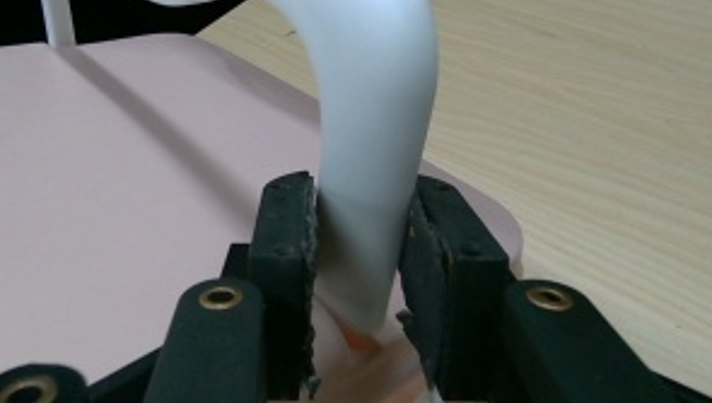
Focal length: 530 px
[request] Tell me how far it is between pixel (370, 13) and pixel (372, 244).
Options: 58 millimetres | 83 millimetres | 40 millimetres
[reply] 40 millimetres
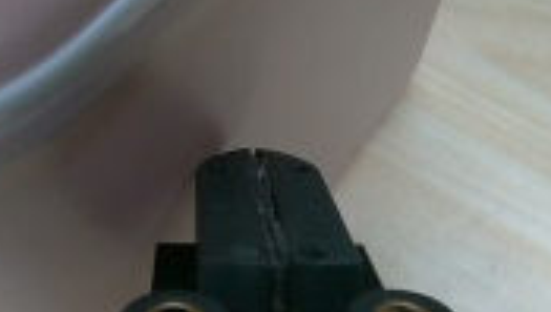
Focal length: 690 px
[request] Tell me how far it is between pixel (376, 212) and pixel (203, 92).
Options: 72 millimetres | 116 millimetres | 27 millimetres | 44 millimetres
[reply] 116 millimetres
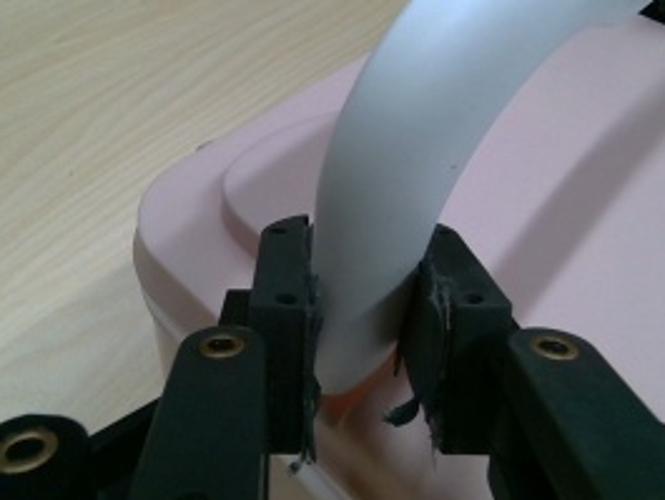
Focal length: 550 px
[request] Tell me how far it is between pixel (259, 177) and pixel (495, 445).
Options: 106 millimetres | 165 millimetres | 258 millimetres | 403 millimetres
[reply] 106 millimetres
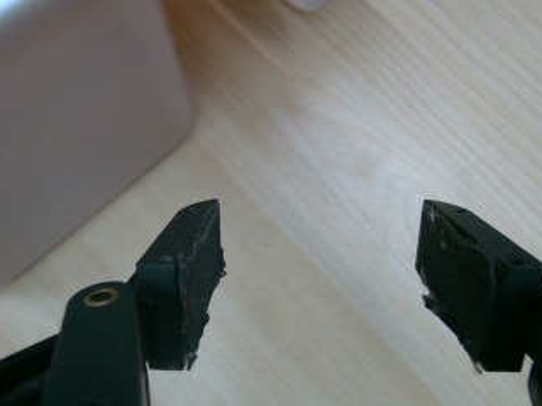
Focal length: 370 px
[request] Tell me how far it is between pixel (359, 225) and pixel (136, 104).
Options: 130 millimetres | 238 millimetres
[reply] 130 millimetres
